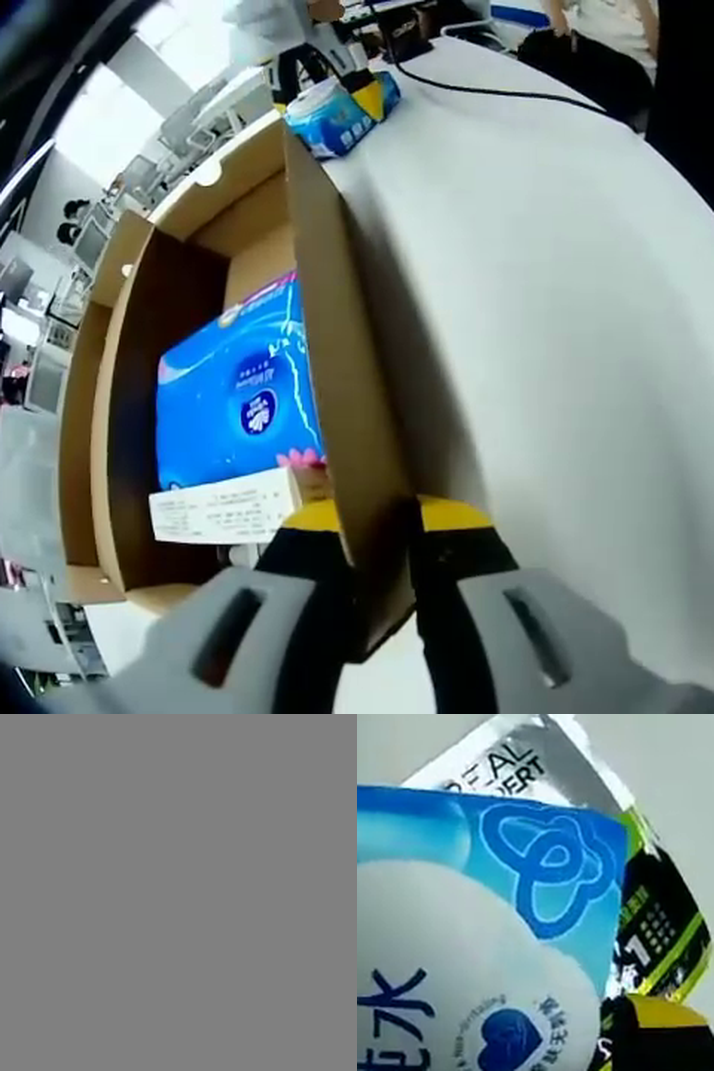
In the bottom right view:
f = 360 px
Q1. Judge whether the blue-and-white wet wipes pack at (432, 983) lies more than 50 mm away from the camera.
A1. Yes

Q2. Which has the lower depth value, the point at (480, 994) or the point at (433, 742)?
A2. point at (480, 994)

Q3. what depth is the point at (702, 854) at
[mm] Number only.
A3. 182

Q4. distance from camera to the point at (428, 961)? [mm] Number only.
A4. 64

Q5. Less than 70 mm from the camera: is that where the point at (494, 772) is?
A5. No

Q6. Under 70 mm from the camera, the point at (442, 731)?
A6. No

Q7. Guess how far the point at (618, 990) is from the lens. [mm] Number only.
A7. 158

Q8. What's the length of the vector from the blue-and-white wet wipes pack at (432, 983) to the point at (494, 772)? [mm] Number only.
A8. 97

